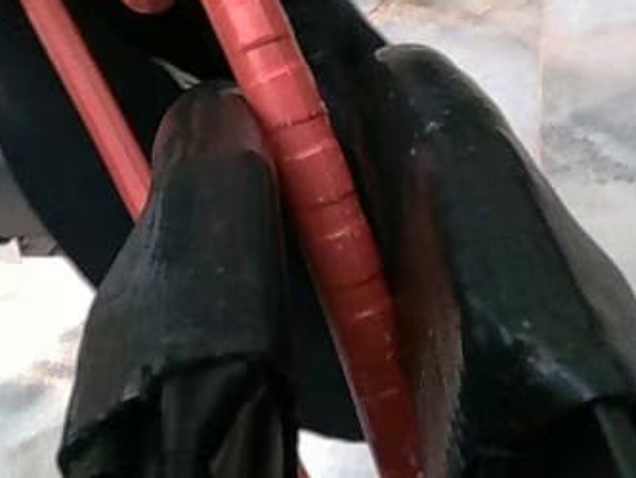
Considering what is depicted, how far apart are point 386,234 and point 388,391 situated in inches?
0.67

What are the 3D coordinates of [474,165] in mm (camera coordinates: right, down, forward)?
(14, -6, 68)

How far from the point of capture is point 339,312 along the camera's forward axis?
0.266 feet

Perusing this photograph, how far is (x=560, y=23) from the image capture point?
3.256 ft

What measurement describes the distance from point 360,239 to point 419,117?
0.014 m

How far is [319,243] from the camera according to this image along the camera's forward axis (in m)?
0.080

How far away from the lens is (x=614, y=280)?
68mm

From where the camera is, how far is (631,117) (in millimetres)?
903

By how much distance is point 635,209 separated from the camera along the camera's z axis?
858 mm

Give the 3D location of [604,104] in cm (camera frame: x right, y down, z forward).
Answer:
(33.9, -16.1, 92.2)

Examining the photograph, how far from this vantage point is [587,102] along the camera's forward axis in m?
0.932

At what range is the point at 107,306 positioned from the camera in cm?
6.6

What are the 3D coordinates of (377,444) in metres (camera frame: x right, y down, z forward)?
(0.006, 0.022, 0.086)

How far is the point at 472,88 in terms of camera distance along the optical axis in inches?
3.13
